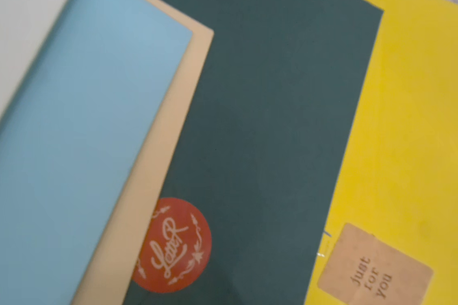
> Counting objects from the left edge of the photo, would the red seal be counted before the dark green envelope?
yes
> Which way could the red seal slide in the image and risk hitting the dark green envelope, left or right?
right
> If you rotated this photo by 180 degrees, would the red seal be the lower of the two, compared with the dark green envelope?
no
